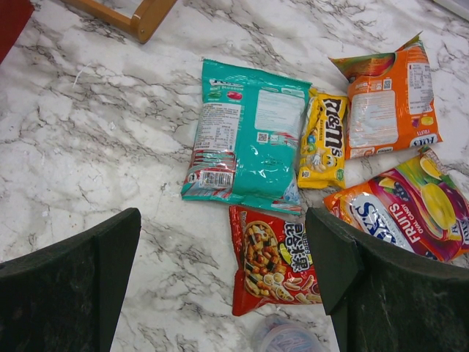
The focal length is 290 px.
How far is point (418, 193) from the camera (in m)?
0.33
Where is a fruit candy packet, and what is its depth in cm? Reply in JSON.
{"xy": [410, 213], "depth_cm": 31.8}
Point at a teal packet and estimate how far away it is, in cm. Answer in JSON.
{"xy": [245, 140], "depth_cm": 31.9}
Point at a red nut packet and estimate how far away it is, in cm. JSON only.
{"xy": [271, 257], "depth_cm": 27.8}
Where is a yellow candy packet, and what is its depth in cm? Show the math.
Position in the image: (324, 140)
Opposite edges: (301, 138), (345, 140)
Apparent size = sqrt((345 - 301)^2 + (140 - 138)^2) = 44 px
Physical size ≈ 5.3 cm
Distance = focal length * physical size / apparent size = 290 * 5.3 / 44 = 34.9 cm
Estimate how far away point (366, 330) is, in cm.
8.4
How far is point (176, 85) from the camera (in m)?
0.37
